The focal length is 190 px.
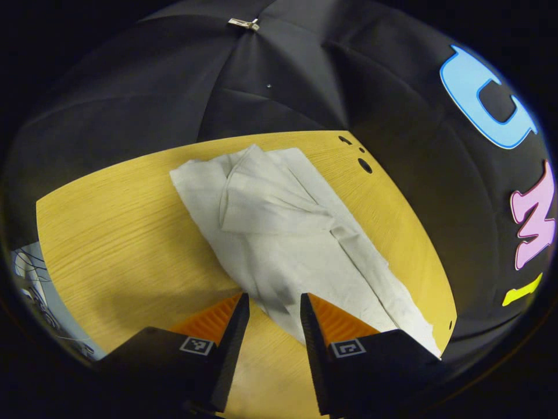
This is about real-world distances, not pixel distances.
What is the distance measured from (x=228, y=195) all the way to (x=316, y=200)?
127 millimetres

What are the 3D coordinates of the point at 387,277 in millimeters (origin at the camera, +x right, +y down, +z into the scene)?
(168, 118, 233)

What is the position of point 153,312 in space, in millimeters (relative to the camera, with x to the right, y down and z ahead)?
(-96, 89, 97)

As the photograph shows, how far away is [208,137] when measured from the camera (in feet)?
1.709

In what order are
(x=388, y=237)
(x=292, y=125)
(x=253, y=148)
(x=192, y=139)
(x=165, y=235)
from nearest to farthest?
(x=165, y=235) → (x=253, y=148) → (x=388, y=237) → (x=192, y=139) → (x=292, y=125)

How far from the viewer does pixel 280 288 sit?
0.157 meters

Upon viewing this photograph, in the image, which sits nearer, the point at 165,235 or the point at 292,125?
the point at 165,235

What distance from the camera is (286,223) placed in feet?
0.641

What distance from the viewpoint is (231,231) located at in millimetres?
165

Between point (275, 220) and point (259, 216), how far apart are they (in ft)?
0.060

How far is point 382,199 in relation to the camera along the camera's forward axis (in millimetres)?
406

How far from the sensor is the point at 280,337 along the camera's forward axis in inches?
5.33

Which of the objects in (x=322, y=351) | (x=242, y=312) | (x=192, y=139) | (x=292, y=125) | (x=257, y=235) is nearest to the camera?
(x=322, y=351)

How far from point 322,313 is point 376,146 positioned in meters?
0.619

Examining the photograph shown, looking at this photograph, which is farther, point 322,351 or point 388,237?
point 388,237

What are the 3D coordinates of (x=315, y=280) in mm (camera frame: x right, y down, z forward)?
(39, 85, 181)

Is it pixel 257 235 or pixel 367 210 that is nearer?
pixel 257 235

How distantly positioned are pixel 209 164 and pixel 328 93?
53.4 cm

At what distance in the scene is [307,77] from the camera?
44.2cm

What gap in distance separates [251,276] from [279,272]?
0.027 metres

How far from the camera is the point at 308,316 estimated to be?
0.101 m

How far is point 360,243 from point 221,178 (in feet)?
0.676

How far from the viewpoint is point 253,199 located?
0.629 ft
